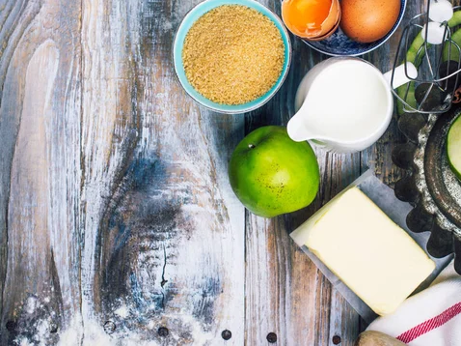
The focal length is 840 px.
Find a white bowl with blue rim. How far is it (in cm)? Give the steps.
Position in the image: (192, 21)
Edges: (201, 2), (256, 107)
Size in the image = sqrt((256 - 201)^2 + (107 - 2)^2) = 119 px
Physical size ≈ 10.7 cm
Distance from the camera = focal length * physical size / size in the image = 840 * 10.7 / 119 = 75.5 cm
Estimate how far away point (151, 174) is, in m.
0.798
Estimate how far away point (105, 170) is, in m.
0.802
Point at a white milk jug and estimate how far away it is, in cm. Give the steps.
Position in the image: (345, 103)
Edges: (287, 131), (415, 70)
Size in the image = sqrt((415 - 287)^2 + (131 - 70)^2) = 142 px
Physical size ≈ 12.1 cm
Distance from the camera = focal length * physical size / size in the image = 840 * 12.1 / 142 = 71.6 cm
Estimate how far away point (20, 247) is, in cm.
80.3
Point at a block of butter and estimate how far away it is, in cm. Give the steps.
Position in the image: (368, 251)
Edges: (325, 211), (411, 292)
Size in the image = sqrt((411 - 325)^2 + (292 - 211)^2) = 118 px
Physical size ≈ 10.7 cm
Distance from the camera = focal length * physical size / size in the image = 840 * 10.7 / 118 = 76.2 cm
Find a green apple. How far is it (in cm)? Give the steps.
Position in the image: (274, 172)
Edges: (236, 147), (312, 199)
Size in the image = sqrt((312 - 236)^2 + (199 - 147)^2) = 92 px
Physical size ≈ 7.9 cm
Distance from the camera = focal length * physical size / size in the image = 840 * 7.9 / 92 = 72.1 cm
